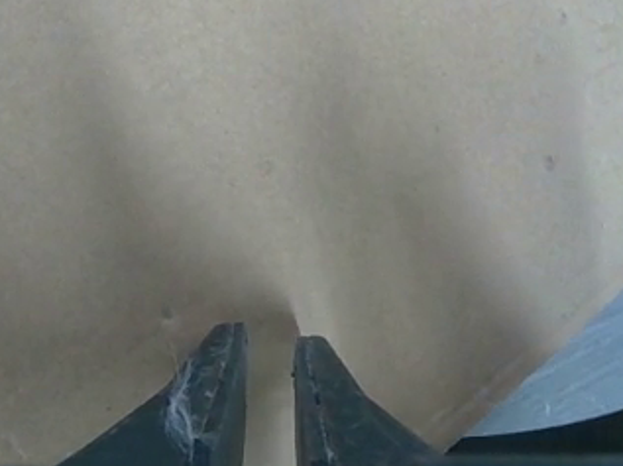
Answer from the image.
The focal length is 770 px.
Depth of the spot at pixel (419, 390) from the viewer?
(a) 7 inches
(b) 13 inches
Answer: (a)
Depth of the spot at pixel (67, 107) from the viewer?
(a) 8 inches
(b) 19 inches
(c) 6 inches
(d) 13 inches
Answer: (c)
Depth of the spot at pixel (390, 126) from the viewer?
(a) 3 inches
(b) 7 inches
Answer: (b)
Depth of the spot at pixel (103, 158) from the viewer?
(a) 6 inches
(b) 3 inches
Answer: (a)
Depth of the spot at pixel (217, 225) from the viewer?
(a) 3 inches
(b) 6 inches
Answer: (b)
